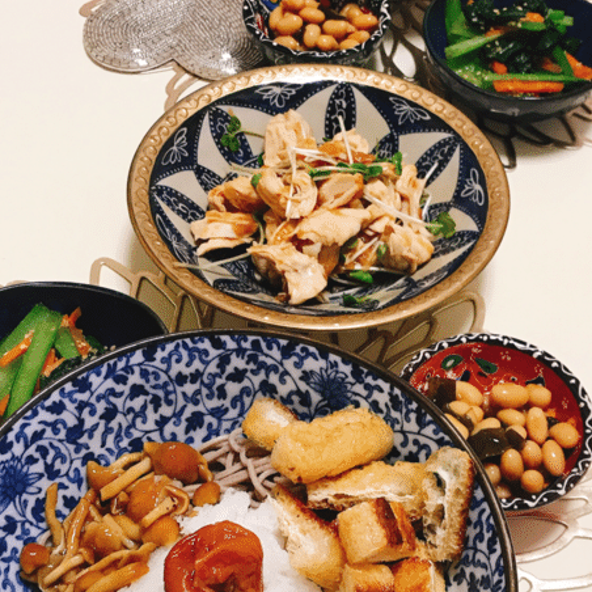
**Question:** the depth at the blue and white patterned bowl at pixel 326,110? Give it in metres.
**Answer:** 0.554 m.

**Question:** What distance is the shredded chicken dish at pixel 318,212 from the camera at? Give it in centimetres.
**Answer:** 50.4 cm.

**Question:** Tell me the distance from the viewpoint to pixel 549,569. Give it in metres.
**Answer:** 0.438 m.

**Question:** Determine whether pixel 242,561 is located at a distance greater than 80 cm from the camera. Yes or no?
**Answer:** No.

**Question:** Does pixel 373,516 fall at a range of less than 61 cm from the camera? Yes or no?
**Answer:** Yes.

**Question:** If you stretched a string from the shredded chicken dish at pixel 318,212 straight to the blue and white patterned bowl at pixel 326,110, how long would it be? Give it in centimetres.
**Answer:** 7.7 cm.

